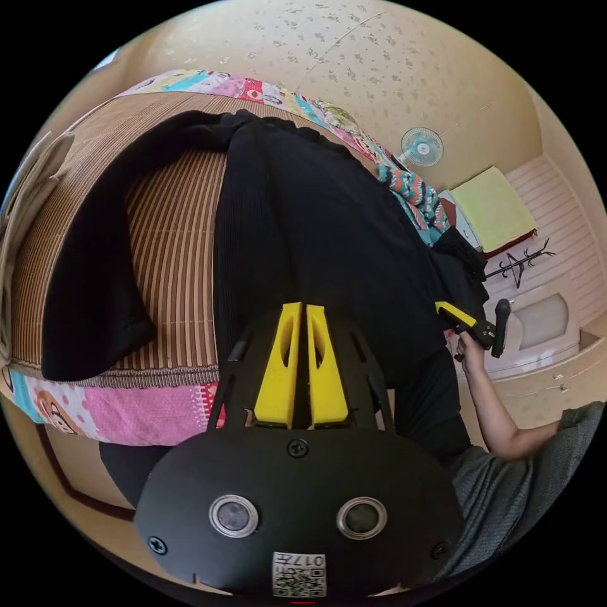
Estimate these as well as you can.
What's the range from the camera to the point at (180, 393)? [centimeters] I'd estimate 14 centimeters.
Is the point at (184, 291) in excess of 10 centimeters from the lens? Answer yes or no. yes
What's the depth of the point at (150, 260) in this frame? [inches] Somewhere near 6 inches.
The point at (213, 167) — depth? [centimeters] The point at (213, 167) sits about 24 centimeters away.
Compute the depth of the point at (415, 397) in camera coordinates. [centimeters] The point at (415, 397) sits about 52 centimeters away.
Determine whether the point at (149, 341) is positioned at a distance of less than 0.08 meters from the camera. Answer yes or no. no
